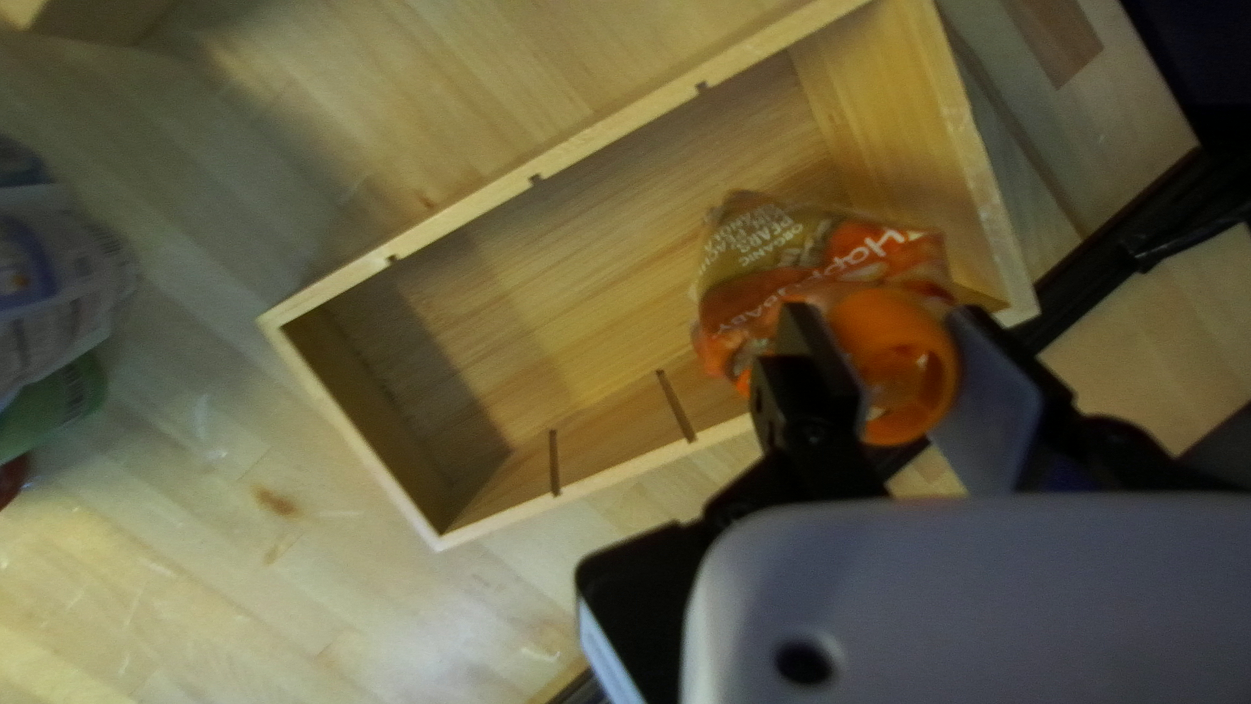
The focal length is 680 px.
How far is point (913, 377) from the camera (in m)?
0.15
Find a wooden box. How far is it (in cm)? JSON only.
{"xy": [484, 348], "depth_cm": 32.6}
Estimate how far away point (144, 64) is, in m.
0.28
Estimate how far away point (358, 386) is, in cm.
30.3
